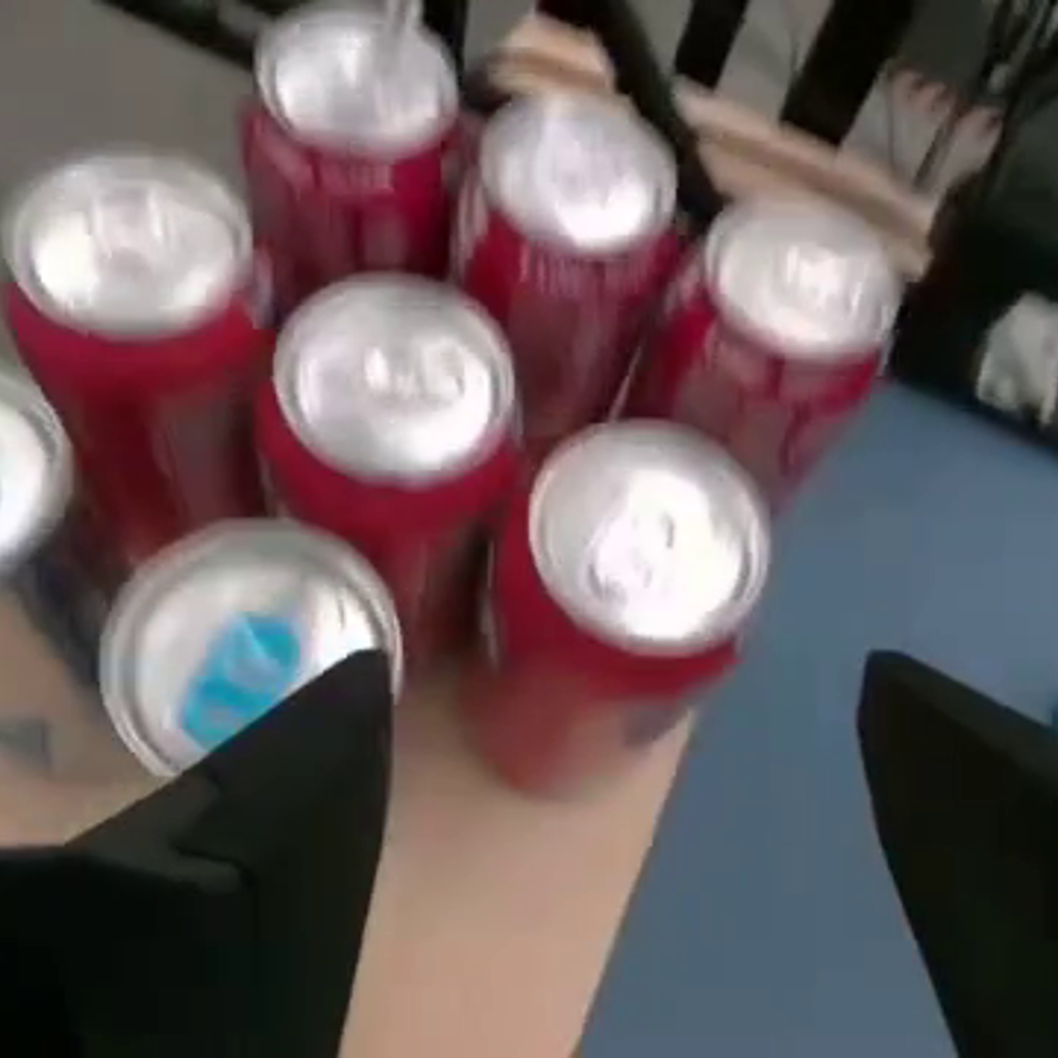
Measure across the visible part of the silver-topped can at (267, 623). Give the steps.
True size: about 5.1 cm
Edge pixels: (102, 685), (380, 582)
Apparent size = sqrt((380 - 102)^2 + (685 - 582)^2) = 296 px
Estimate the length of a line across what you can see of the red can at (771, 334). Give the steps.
True size: about 5.9 cm
Edge pixels: (681, 278), (868, 394)
Apparent size = sqrt((868 - 681)^2 + (394 - 278)^2) = 220 px
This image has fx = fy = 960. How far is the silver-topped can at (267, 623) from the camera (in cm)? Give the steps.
Distance from the camera = focal length * true size / apparent size = 960 * 5.1 / 296 = 16.5 cm
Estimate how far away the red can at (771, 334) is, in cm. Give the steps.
Distance from the camera = focal length * true size / apparent size = 960 * 5.9 / 220 = 25.7 cm
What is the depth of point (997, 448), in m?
0.601
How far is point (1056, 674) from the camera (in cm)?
53.0
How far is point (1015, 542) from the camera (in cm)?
56.9
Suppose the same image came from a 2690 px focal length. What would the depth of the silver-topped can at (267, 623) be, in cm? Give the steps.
Distance from the camera = focal length * true size / apparent size = 2690 * 5.1 / 296 = 46.3 cm
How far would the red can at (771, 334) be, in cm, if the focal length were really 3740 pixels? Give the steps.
Distance from the camera = focal length * true size / apparent size = 3740 * 5.9 / 220 = 100.3 cm
